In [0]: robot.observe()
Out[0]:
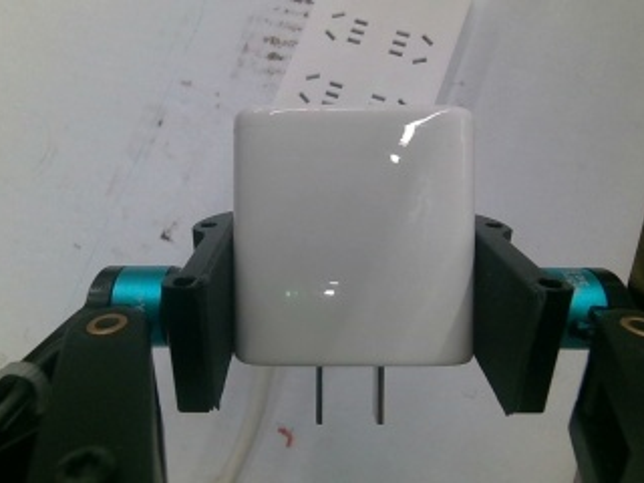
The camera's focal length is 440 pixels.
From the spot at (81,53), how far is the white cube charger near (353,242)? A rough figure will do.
30 centimeters
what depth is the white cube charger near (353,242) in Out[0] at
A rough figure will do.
9 centimeters
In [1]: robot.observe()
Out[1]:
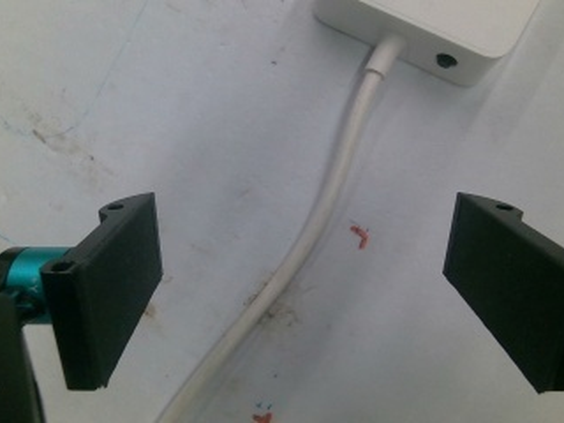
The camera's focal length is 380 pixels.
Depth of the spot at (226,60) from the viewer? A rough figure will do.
19 centimeters
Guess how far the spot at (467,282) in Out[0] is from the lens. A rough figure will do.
9 centimeters
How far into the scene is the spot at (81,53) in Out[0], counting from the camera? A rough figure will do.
30 centimeters
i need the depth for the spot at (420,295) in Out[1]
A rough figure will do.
17 centimeters
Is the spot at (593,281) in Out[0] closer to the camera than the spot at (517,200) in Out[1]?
Yes
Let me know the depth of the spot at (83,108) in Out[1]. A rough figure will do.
20 centimeters
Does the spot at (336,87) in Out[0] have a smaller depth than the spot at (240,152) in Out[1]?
No
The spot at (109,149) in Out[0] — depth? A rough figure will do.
28 centimeters
